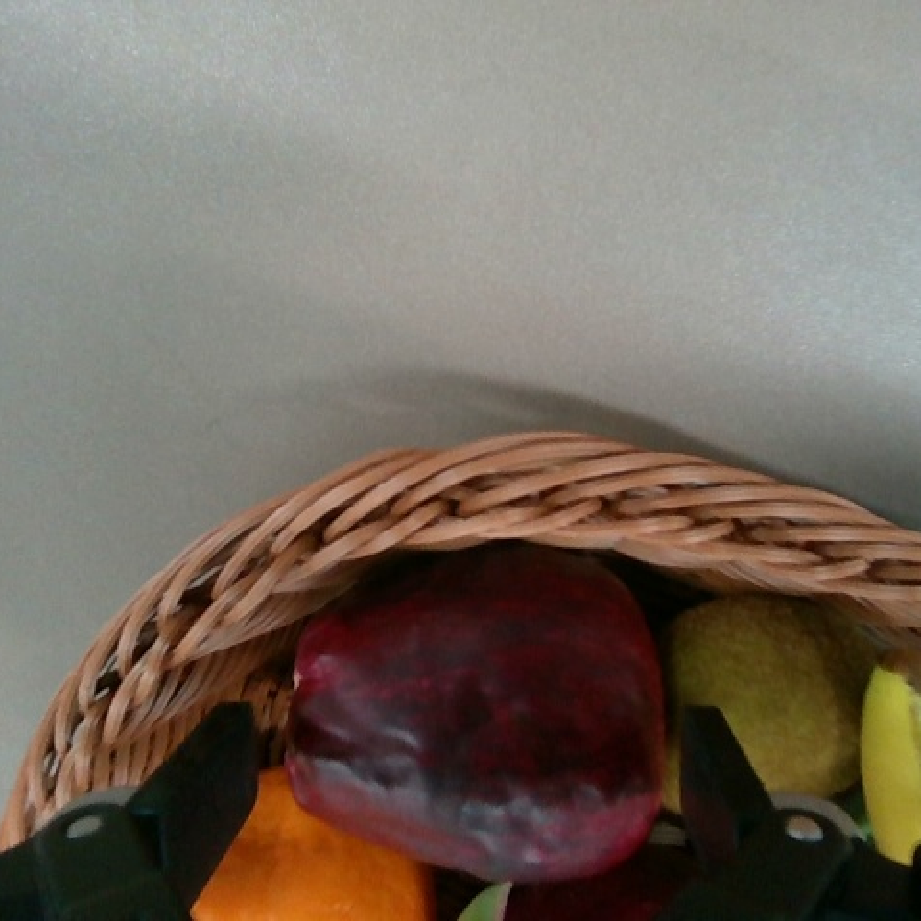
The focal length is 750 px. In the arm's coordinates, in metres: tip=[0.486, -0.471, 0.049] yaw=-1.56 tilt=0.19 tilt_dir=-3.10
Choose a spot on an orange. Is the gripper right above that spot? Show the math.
Orange: at (309, 864)
Going straight down, the gripper lands at: (467, 749)
Gap right in the image ~ -0.033 m
Gap up in the image ~ -0.018 m
Image right, in the arm's axes = (cos(yaw), sin(yaw)) = (cos(-1.56), sin(-1.56)) = (0.011, -1.000)
Image up, in the arm's axes = (-sin(yaw), cos(yaw)) = (1.000, 0.011)
Move = gap right * image right + gap up * image up = -0.033 * (0.011, -1.000) + (-0.018) * (1.000, 0.011) = (-0.018, 0.033) m
Target = tip + move = (0.486, -0.471) + (-0.018, 0.033) = (0.468, -0.438) m
Length of the move = sqrt((-0.018)**2 + 0.033**2) = 0.038 m
Lined up (within 0.02 m)? 0.038 >= 0.02, so no
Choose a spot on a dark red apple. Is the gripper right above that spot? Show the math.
Dark red apple: at (471, 699)
Going straight down, the gripper lands at: (467, 749)
Gap right in the image ~ 0.003 m
Gap up in the image ~ 0.028 m
Image right, in the arm's axes = (cos(yaw), sin(yaw)) = (cos(-1.56), sin(-1.56)) = (0.011, -1.000)
Image up, in the arm's axes = (-sin(yaw), cos(yaw)) = (1.000, 0.011)
Move = gap right * image right + gap up * image up = 0.003 * (0.011, -1.000) + 0.028 * (1.000, 0.011) = (0.028, -0.003) m
Target = tip + move = (0.486, -0.471) + (0.028, -0.003) = (0.514, -0.474) m
Length of the move = sqrt(0.028**2 + (-0.003)**2) = 0.028 m
Lined up (within 0.02 m)? 0.028 >= 0.02, so no
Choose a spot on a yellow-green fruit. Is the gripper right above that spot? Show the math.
Yellow-green fruit: at (778, 674)
Going straight down, the gripper lands at: (467, 749)
Gap right in the image ~ 0.065 m
Gap up in the image ~ 0.020 m
Image right, in the arm's axes = (cos(yaw), sin(yaw)) = (cos(-1.56), sin(-1.56)) = (0.011, -1.000)
Image up, in the arm's axes = (-sin(yaw), cos(yaw)) = (1.000, 0.011)
Move = gap right * image right + gap up * image up = 0.065 * (0.011, -1.000) + 0.020 * (1.000, 0.011) = (0.021, -0.065) m
Target = tip + move = (0.486, -0.471) + (0.021, -0.065) = (0.507, -0.536) m
Length of the move = sqrt(0.021**2 + (-0.065)**2) = 0.068 m
Lined up (within 0.02 m)? 0.068 >= 0.02, so no
